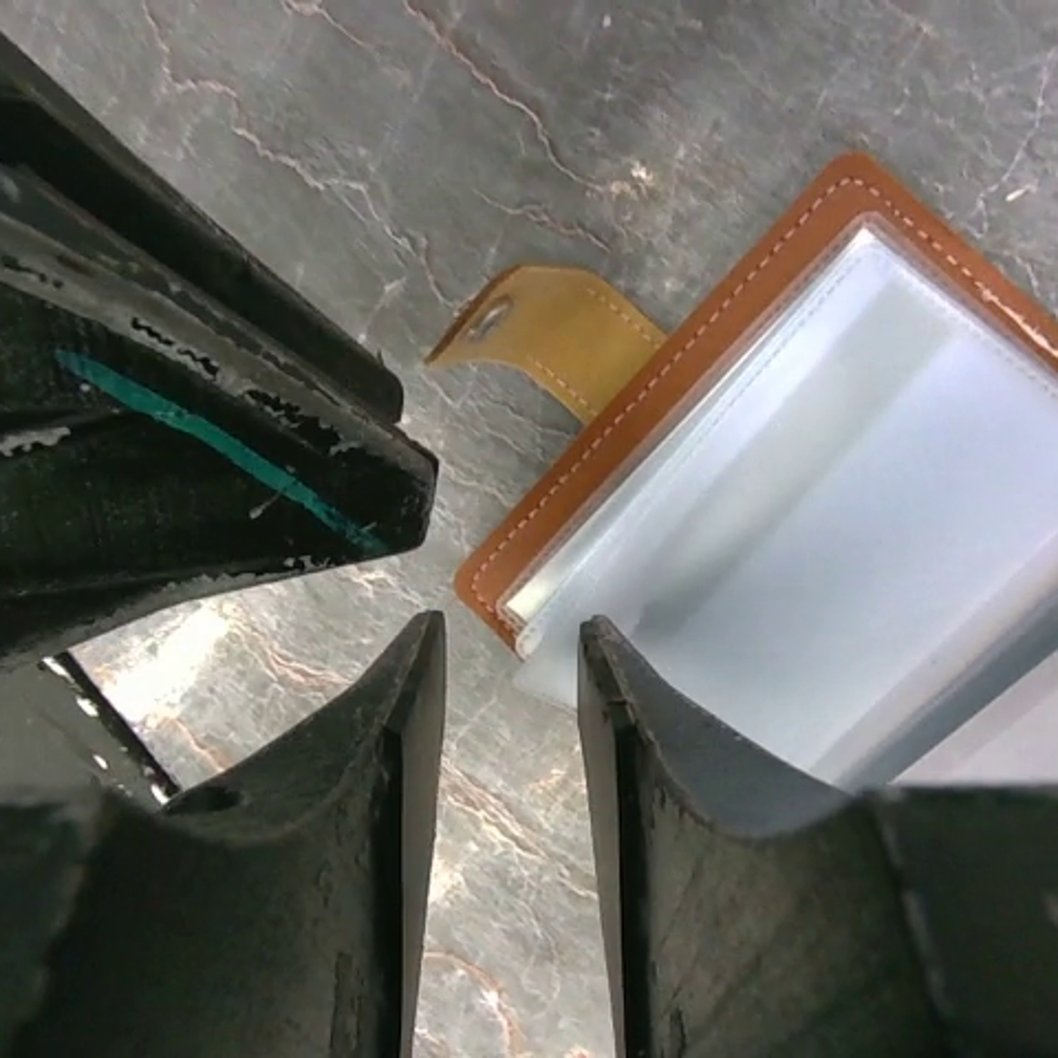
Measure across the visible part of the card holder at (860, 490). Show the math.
Real size ≈ 7.9 cm
Opposite edges: (644, 369), (992, 691)
Apparent size = √((992 − 644)² + (691 − 369)²) = 474 px
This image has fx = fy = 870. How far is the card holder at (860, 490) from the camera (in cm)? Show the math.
Distance from the camera = focal length × real size ÷ apparent size = 870 × 7.9 ÷ 474 = 14.5 cm
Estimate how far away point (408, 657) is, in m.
0.12
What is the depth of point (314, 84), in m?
0.16
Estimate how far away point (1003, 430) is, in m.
0.13
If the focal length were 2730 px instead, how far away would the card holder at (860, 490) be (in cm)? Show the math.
Distance from the camera = focal length × real size ÷ apparent size = 2730 × 7.9 ÷ 474 = 45.5 cm
